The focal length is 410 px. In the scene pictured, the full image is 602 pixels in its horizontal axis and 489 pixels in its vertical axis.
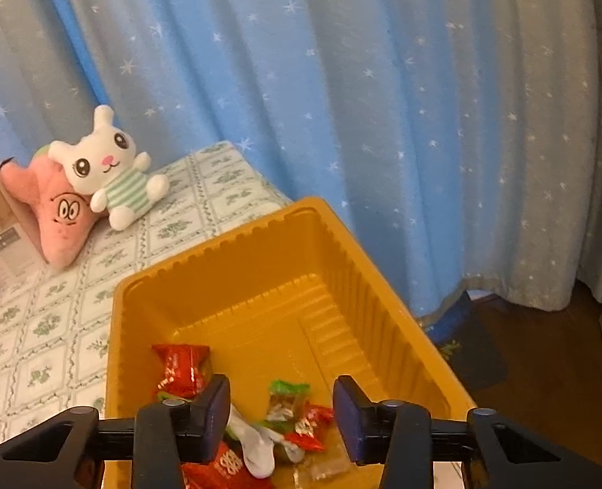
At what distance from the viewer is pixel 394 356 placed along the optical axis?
258mm

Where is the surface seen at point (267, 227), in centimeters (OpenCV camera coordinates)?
(-3.1, -1.6, 38.8)

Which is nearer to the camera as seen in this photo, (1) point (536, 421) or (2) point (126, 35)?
(2) point (126, 35)

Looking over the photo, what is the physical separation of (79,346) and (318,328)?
278 mm

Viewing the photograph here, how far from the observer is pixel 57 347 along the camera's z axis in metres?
0.43

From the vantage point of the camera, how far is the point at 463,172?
99.6 cm

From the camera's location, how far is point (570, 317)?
3.617ft

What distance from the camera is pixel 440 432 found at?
8.2cm

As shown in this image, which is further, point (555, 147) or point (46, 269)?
point (555, 147)

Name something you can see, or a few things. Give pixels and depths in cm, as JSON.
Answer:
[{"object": "orange tray", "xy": [389, 312], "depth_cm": 25.6}]

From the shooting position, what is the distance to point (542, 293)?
1.11 meters

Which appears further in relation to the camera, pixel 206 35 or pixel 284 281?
pixel 206 35

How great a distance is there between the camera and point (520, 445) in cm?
7.0

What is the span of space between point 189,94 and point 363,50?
0.34m

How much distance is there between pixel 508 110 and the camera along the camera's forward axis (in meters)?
0.87

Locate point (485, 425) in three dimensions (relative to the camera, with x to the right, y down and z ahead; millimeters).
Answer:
(40, 37, 77)

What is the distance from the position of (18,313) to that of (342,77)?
0.72 m

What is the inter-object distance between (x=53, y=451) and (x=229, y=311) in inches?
13.04
